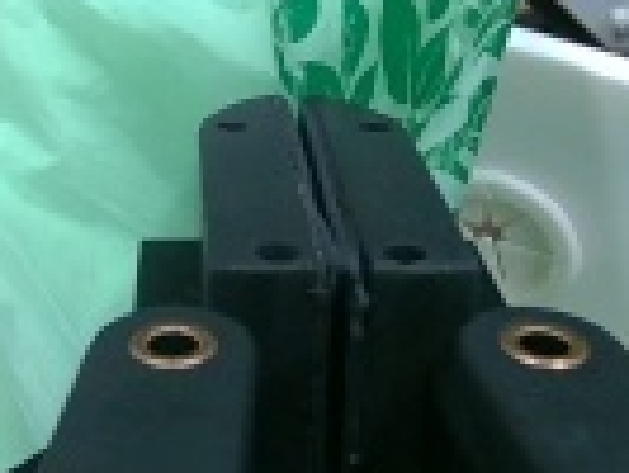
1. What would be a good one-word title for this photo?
Gripper
2. How far off is pixel (26, 44) from whoever took this picture (inches)? A rough figure will do.
5
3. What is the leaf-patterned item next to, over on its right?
A white basin-like object
4. What is the depth separation between pixel (205, 456) and the point at (87, 54), the farther of the two (inches)? A rough figure will do.
3
5. Is the distance from the camera to pixel (54, 163) smaller than the distance from the camera to pixel (234, 163)? (yes/no)
no
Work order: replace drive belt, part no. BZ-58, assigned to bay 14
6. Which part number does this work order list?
BZ-58
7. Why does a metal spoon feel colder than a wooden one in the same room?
Metal conducts heat away from your hand faster than wood does.
8. Distance of pixel (21, 295) from the lens (inches)? A rough figure will do.
5
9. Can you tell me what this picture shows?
A dark two-part gripper with its jaws close together points toward pale green material, a white item with a green leaf pattern, and a white basin-like object with a round opening.
